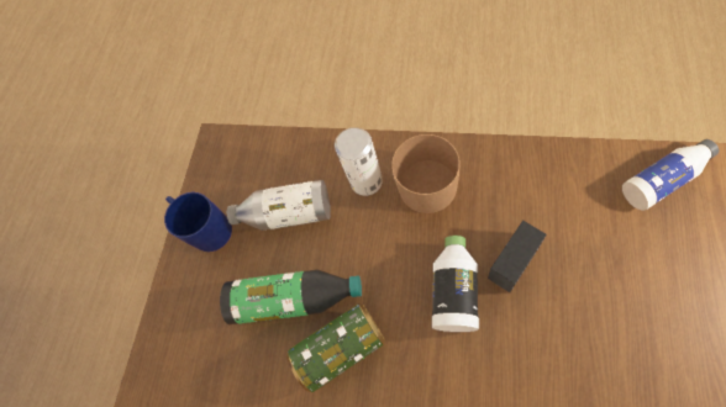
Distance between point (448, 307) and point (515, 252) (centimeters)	12
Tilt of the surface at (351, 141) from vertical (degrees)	90
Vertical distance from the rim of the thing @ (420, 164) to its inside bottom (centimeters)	8
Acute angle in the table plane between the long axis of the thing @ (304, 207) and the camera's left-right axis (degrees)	6
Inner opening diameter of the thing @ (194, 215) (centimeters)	7
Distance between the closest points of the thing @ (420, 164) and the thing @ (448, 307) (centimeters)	6
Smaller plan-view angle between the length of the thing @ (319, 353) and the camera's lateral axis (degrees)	31
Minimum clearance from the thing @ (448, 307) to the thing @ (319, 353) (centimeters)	7
